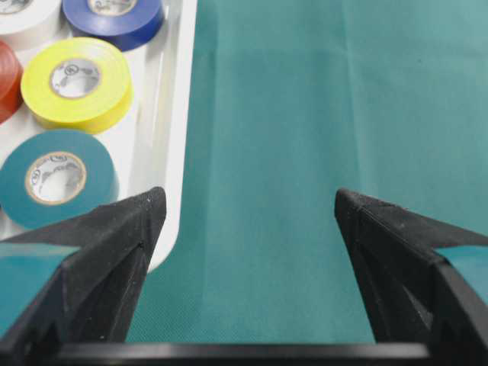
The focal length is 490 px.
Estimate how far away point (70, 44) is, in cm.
35.3
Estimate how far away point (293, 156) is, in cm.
34.1
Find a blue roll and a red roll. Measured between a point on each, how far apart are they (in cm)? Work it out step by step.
Blue roll: at (126, 23), depth ≈ 36.6 cm
Red roll: at (12, 98), depth ≈ 34.1 cm
Offset in the image plane ≈ 9.6 cm
Depth offset = 36.6 - 34.1 = 2.5 cm
Straight-line distance = sqrt(offset in the image plane^2 + depth offset^2) = sqrt(9.6^2 + 2.5^2) = 9.9 cm
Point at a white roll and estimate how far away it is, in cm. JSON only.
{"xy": [29, 22], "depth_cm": 36.2}
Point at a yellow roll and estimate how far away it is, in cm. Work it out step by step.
Pixel: (77, 84)
Edges: (22, 77), (132, 90)
Size in pixels = sqrt((132 - 22)^2 + (90 - 77)^2) = 111 px
Real size ≈ 7.6 cm
Distance from the camera = focal length * real size / size in pixels = 490 * 7.6 / 111 = 33.5 cm
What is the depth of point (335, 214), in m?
0.164
